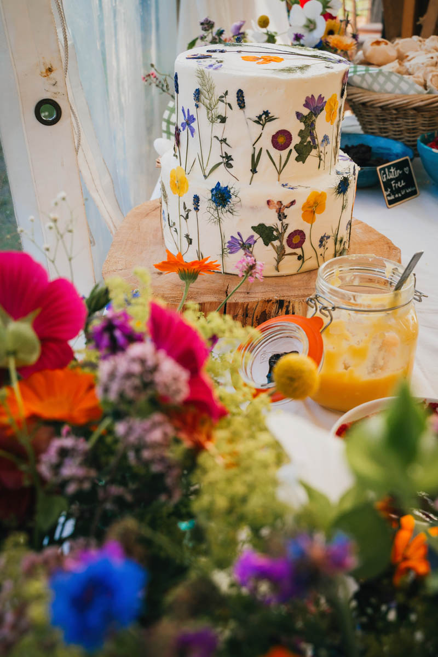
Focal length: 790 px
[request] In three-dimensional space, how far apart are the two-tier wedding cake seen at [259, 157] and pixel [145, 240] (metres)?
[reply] 0.23 metres
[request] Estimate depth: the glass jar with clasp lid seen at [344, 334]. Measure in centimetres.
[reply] 75 centimetres
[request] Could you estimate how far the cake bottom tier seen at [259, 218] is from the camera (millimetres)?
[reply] 921 millimetres
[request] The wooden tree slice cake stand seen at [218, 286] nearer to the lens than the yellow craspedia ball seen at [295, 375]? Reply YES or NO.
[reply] NO
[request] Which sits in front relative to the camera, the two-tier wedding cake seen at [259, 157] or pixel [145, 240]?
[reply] The two-tier wedding cake seen at [259, 157]
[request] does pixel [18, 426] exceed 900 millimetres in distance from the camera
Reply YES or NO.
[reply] NO
